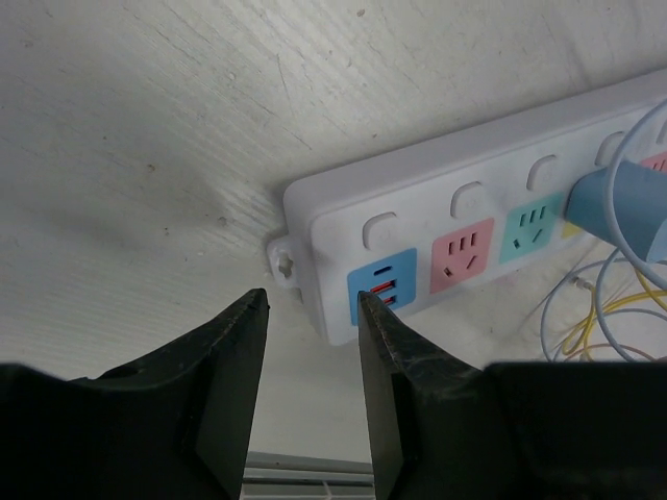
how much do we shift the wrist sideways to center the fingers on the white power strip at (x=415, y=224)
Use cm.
right 4.2 centimeters
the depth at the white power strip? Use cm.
roughly 16.9 centimeters
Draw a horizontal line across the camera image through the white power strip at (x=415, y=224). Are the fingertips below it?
yes
